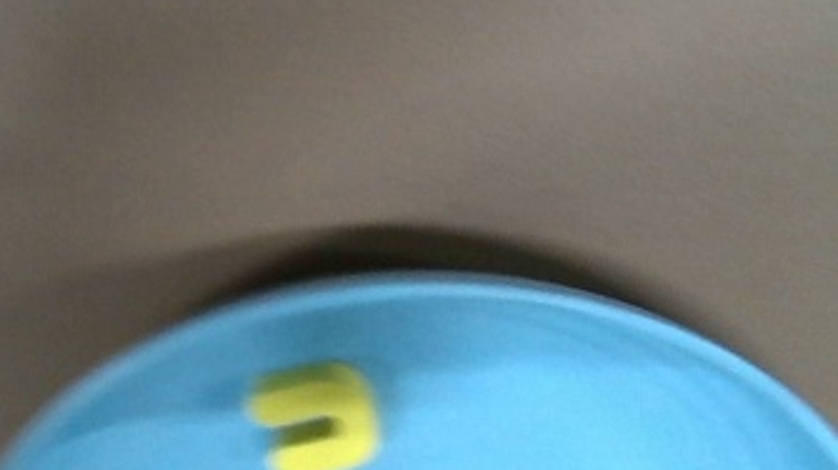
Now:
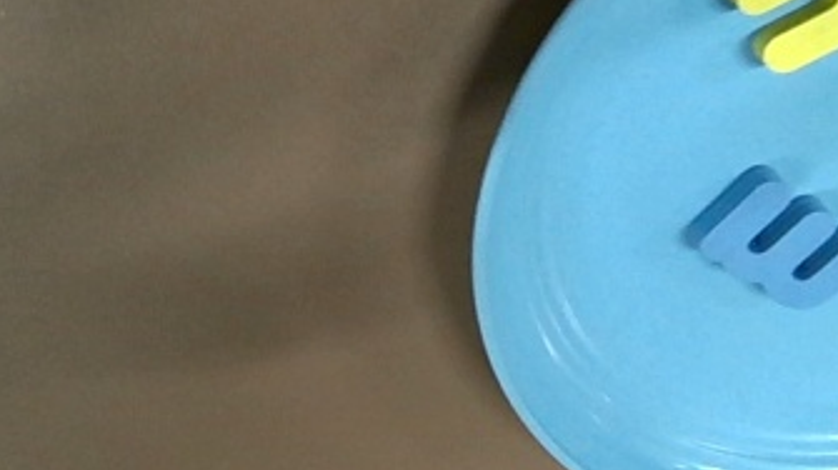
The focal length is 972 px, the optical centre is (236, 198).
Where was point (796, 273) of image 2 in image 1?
out of view
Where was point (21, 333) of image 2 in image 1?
out of view
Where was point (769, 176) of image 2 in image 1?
out of view
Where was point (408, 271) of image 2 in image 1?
out of view
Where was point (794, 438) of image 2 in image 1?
out of view
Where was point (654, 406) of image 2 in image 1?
out of view
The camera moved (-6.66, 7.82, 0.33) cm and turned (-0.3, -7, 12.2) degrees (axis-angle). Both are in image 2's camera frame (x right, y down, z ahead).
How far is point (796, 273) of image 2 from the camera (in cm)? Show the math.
In image 1: out of view, so can't triangulate
Estimated depth ≈ 22.8 cm
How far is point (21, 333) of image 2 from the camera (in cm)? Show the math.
In image 1: out of view, so can't triangulate
Estimated depth ≈ 26.7 cm
